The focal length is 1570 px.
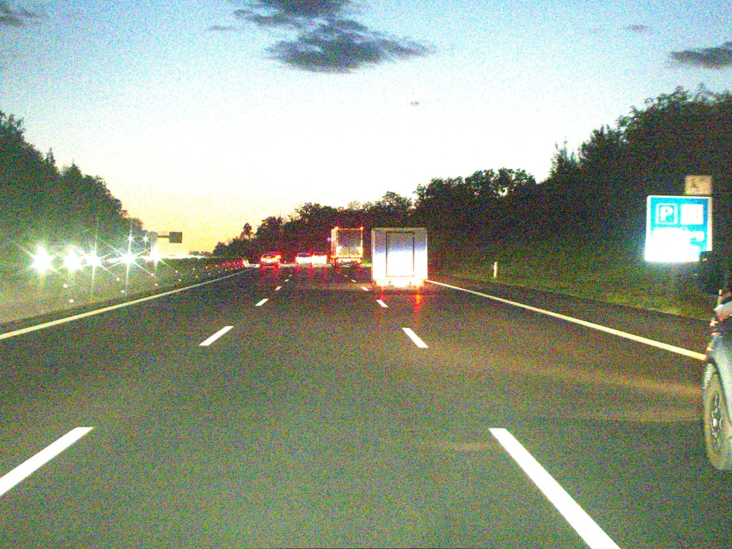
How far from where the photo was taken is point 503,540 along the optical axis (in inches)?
326

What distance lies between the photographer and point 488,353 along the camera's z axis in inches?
918

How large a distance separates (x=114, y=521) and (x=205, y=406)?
652cm

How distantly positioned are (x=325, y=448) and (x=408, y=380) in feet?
21.3

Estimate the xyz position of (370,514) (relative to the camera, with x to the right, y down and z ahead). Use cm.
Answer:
(3, 137, 902)

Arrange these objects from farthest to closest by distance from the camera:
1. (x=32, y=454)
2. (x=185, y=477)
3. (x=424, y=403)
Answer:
1. (x=424, y=403)
2. (x=32, y=454)
3. (x=185, y=477)

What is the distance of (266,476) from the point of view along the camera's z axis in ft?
34.2

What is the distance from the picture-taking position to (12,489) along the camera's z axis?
9842 millimetres

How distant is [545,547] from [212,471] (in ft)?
10.6

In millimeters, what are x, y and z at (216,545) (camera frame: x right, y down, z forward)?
(-771, 1387, 8091)

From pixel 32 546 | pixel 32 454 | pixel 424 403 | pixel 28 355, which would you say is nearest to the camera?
pixel 32 546

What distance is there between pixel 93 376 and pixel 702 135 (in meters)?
61.1

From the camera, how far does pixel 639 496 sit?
985cm

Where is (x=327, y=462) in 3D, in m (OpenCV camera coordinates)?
(-0.28, 1.34, 11.31)

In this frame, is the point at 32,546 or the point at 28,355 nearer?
the point at 32,546

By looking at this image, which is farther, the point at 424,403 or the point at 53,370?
the point at 53,370

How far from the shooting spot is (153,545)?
8.08 metres

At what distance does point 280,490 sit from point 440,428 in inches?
146

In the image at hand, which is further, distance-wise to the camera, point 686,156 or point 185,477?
point 686,156

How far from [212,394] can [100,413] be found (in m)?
2.30

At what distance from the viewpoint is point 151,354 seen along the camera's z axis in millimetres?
22557

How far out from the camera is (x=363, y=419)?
14175 mm

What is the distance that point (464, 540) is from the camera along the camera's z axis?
8.27 m
